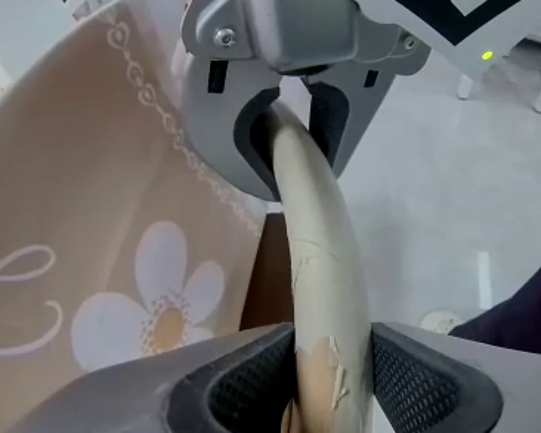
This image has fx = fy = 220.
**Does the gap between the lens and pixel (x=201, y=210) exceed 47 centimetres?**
No.

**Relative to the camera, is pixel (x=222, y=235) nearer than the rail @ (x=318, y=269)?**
No.

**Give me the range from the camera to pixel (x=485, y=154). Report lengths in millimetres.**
665 millimetres.

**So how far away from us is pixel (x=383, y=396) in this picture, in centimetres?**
7.8 centimetres.

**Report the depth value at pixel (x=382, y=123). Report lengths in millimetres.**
930 millimetres.

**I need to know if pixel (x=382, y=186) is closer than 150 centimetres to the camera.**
Yes.

